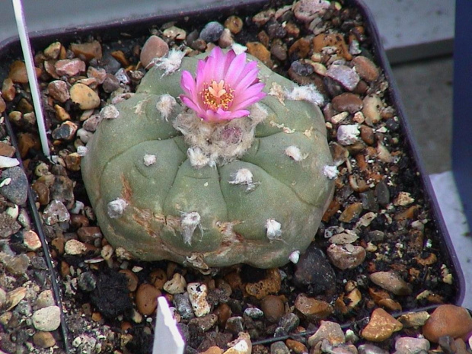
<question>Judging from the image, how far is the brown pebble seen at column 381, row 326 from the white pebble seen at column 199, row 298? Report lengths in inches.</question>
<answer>I'd say 2.0 in.</answer>
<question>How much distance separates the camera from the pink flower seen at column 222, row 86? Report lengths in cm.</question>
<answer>It's 26.5 cm away.</answer>
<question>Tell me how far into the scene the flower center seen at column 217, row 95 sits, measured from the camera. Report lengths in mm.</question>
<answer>It's about 265 mm away.</answer>
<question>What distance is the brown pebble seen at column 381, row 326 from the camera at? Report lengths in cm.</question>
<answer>It's about 28.2 cm away.</answer>
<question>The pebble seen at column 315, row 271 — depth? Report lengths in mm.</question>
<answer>About 299 mm from the camera.</answer>
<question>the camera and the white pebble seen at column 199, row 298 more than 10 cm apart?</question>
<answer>Yes.</answer>
